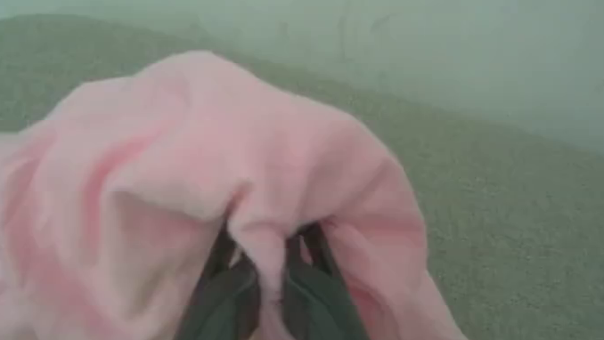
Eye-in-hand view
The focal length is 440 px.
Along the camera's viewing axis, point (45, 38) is 32.5 centimeters out.
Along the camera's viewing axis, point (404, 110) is 34.2 centimeters out.
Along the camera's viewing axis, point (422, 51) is 44.1 centimeters out.
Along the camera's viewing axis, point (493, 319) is 23.6 centimeters out.
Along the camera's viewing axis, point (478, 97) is 46.9 centimeters out.
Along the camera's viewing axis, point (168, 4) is 47.3 centimeters out.
